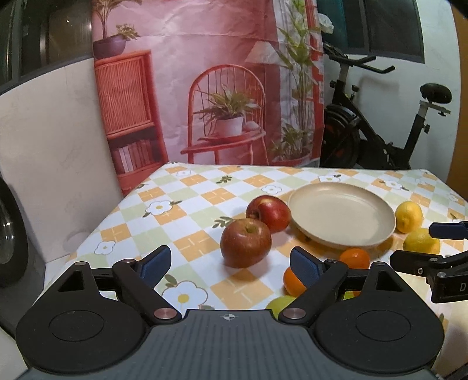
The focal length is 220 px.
**Question:** Tell me the width of the dark red apple at (x=246, y=239) in the real world. (in centimeters) Just the number.
**Answer:** 6.4

**Question:** Given the beige plate and the dark red apple at (x=246, y=239), return the one farther from the camera.
**Answer:** beige plate

